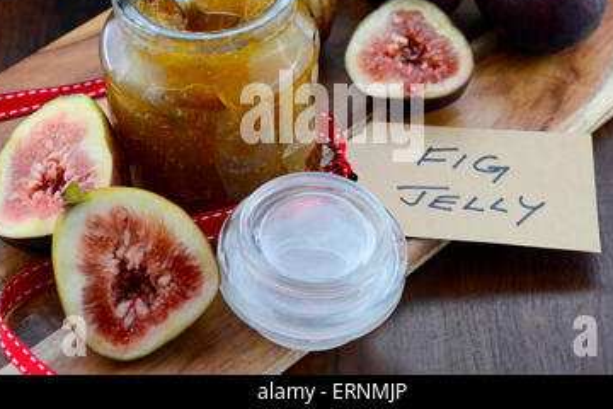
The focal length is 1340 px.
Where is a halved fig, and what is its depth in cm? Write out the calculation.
Location: (131, 270)
Edges: (75, 186), (174, 336)
Size in the image = √((174 − 75)² + (336 − 186)²) = 180 px
True size ≈ 5.8 cm
Distance from the camera = focal length × true size ÷ size in the image = 1340 × 5.8 ÷ 180 = 43.2 cm
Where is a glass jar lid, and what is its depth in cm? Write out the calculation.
Location: (312, 261)
Edges: (218, 253), (406, 270)
Size in the image = √((406 − 218)² + (270 − 253)²) = 189 px
True size ≈ 6.2 cm
Distance from the camera = focal length × true size ÷ size in the image = 1340 × 6.2 ÷ 189 = 44.0 cm
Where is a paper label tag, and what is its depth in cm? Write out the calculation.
Location: (487, 186)
Edges: (356, 171), (595, 198)
Size in the image = √((595 − 356)² + (198 − 171)²) = 241 px
True size ≈ 8.9 cm
Distance from the camera = focal length × true size ÷ size in the image = 1340 × 8.9 ÷ 241 = 49.5 cm
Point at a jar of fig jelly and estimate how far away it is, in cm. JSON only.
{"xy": [206, 70], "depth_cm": 43.9}
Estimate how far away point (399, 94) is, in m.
0.520
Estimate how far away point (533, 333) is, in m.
0.456
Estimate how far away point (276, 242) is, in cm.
44.4
